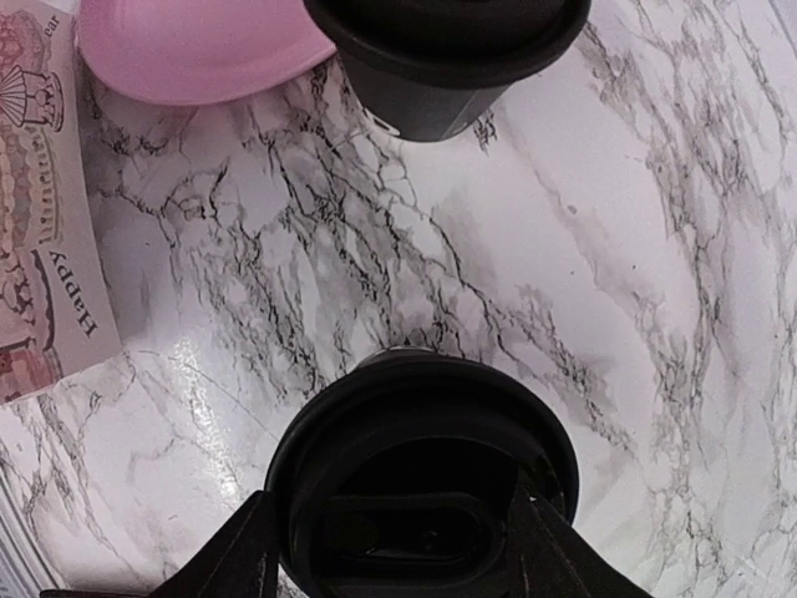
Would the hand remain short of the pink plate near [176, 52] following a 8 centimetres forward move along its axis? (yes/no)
yes
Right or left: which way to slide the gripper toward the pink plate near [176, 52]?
left
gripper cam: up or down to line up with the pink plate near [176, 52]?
up
